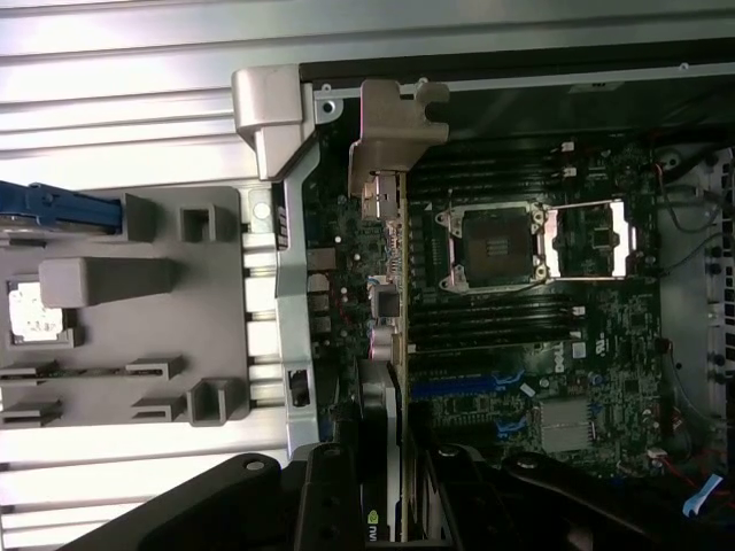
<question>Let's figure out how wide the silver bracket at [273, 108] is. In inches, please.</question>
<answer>1.7 in</answer>
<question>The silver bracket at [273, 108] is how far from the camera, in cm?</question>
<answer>23.1 cm</answer>
